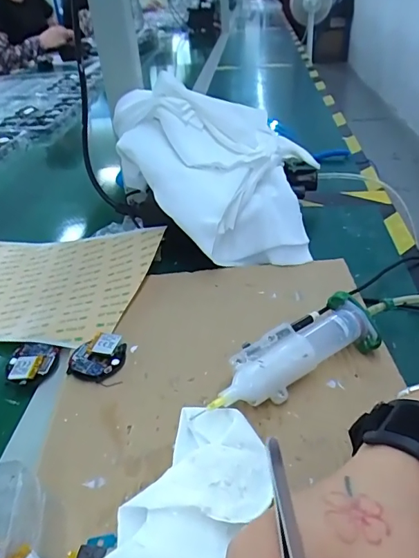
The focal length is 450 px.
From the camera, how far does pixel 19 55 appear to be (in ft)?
6.688

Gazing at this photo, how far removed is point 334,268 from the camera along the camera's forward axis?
1.417 feet

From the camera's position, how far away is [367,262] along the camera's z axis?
460 mm

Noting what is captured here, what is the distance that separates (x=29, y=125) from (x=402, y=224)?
85.2 centimetres

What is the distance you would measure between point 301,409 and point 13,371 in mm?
227

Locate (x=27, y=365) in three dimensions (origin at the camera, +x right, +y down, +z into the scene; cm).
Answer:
(-14.7, 7.0, 36.1)

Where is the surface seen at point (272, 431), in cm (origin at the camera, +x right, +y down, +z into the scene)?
(4.1, 10.0, 29.2)

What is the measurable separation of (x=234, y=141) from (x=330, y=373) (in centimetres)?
27.5

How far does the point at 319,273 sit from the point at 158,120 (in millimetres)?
236

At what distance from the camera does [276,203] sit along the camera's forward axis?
17.45 inches

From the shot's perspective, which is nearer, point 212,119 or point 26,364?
point 26,364

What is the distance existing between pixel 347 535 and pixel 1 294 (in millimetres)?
414

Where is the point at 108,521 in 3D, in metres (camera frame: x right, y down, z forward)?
(-0.056, 0.136, 0.250)

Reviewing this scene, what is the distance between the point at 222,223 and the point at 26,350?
0.205m

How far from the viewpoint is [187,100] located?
494 millimetres

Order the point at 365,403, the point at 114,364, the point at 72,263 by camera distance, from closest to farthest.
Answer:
the point at 365,403 < the point at 114,364 < the point at 72,263

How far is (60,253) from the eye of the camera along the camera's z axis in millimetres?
515

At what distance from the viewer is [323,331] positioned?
12.84 inches

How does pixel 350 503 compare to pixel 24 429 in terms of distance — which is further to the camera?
pixel 24 429

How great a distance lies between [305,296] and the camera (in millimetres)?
400

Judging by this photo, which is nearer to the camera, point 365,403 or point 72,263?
point 365,403

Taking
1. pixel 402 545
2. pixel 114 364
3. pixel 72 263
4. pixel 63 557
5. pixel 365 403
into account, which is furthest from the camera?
pixel 72 263

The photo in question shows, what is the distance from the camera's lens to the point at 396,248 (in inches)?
19.33
